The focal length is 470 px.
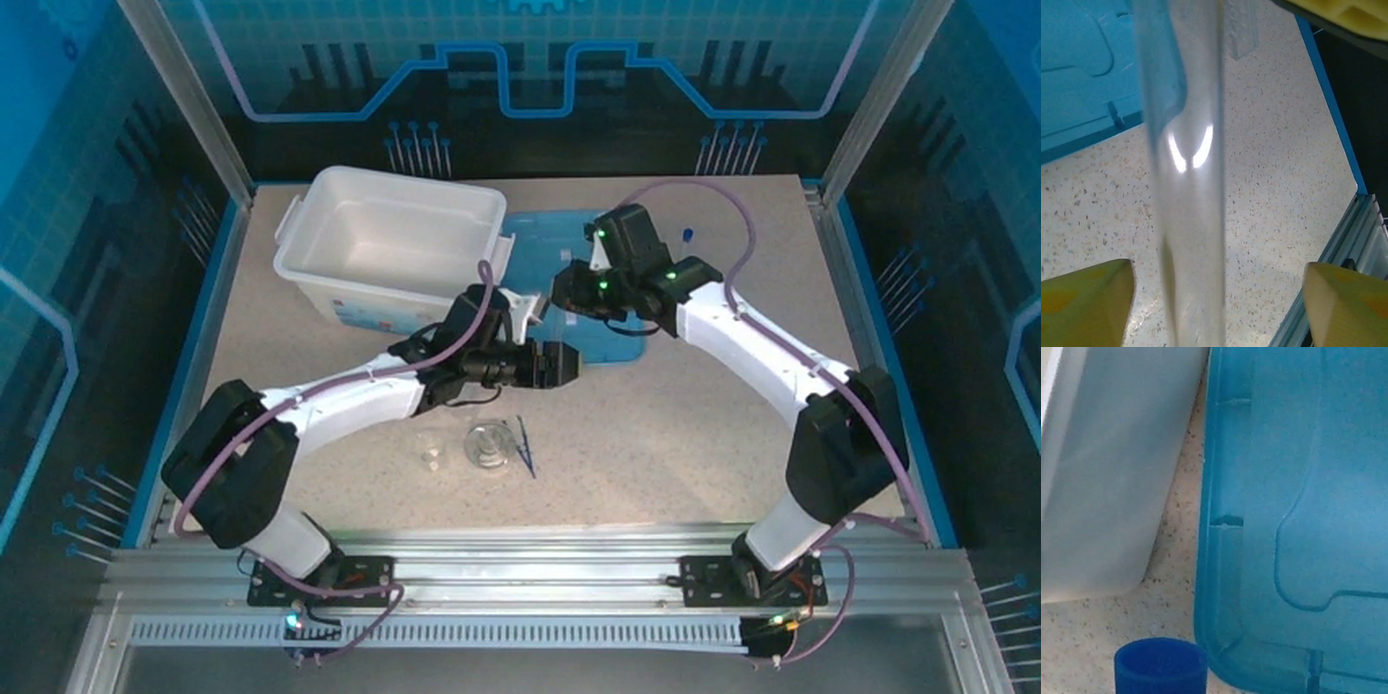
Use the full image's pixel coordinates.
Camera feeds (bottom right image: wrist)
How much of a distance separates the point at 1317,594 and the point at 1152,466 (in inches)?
4.66

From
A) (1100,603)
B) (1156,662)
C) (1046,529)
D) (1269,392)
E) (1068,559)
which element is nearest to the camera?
(1156,662)

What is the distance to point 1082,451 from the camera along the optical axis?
0.22 metres

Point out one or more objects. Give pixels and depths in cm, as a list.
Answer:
- blue-capped tube (1159,692): 7.0 cm
- blue lid (1372,487): 25.0 cm

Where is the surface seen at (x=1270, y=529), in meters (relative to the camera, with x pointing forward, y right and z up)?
(0.273, 0.031, -0.006)

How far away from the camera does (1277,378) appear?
28.4cm

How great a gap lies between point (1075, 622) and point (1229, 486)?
15.7cm

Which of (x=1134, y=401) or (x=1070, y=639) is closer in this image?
(x=1134, y=401)

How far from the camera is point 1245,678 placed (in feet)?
0.86

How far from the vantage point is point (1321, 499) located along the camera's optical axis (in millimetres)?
262

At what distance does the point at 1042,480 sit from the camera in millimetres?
166

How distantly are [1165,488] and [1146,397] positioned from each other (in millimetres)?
65

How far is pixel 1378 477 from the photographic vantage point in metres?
0.25

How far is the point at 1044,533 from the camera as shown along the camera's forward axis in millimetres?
215

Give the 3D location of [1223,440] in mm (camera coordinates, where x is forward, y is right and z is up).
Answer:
(295, 5, 48)

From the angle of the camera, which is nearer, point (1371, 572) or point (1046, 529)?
point (1046, 529)

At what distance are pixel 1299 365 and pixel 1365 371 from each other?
0.120 feet

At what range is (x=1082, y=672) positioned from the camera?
331 millimetres
